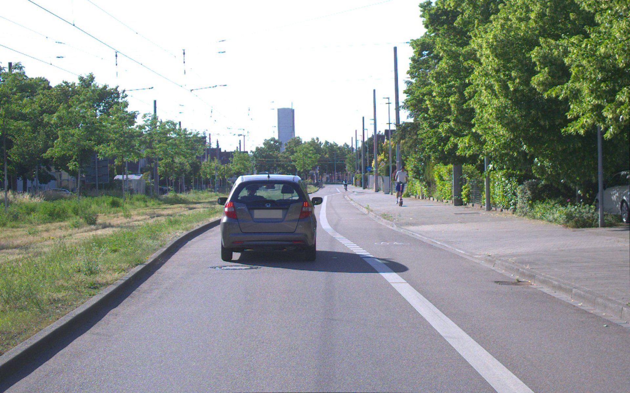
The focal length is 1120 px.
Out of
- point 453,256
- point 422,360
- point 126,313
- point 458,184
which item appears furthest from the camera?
point 458,184

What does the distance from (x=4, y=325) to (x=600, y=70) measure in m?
12.7

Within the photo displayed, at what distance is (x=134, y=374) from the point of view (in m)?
8.42

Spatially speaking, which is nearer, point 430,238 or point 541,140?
point 430,238

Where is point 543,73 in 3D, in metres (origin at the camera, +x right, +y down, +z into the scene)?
(5.96, -3.08, 29.11)

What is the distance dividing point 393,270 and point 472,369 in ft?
29.8

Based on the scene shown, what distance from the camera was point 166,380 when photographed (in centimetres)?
822

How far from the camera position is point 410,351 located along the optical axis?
9.69 meters

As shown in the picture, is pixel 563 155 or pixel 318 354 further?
pixel 563 155

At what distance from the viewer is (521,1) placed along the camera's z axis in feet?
103

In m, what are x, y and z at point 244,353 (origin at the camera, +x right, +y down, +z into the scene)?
(-0.57, 1.35, 9.44)

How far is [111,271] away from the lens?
15654mm

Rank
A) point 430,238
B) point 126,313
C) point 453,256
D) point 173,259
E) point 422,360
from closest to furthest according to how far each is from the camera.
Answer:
point 422,360 < point 126,313 < point 173,259 < point 453,256 < point 430,238

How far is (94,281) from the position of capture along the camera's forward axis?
14.1 meters

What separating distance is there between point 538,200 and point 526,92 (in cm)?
597

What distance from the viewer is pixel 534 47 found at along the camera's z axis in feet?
97.4

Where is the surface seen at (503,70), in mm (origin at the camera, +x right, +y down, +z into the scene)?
(5044, -3221, 29747)

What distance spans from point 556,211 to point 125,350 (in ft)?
78.3

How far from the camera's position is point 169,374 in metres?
8.53

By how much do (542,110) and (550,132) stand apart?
0.66m

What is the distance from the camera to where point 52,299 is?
12154mm

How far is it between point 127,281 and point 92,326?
344 cm
